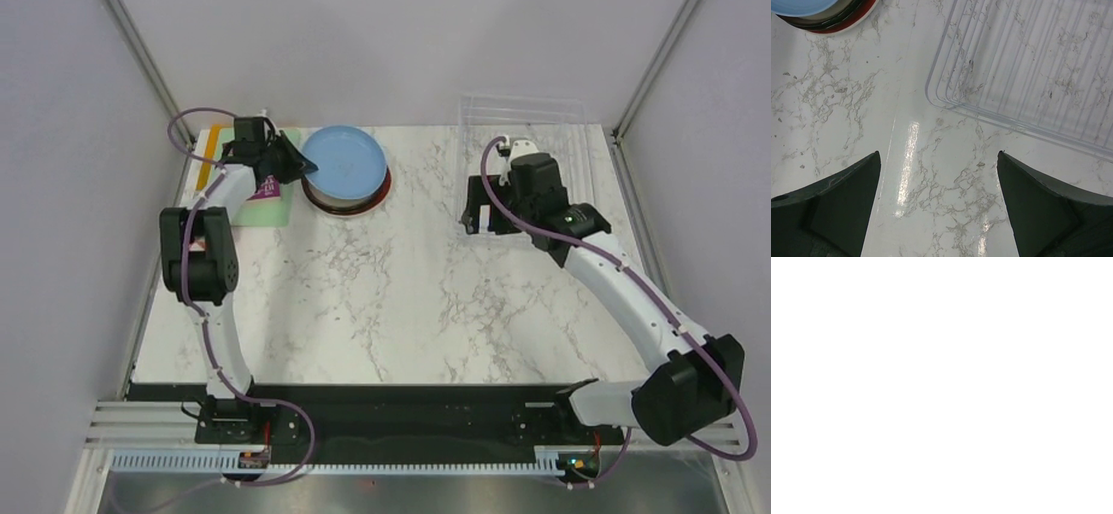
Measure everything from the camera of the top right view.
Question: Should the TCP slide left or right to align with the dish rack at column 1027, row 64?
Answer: Confirmed: right.

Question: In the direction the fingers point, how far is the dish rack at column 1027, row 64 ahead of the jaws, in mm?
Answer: Estimated 201 mm.

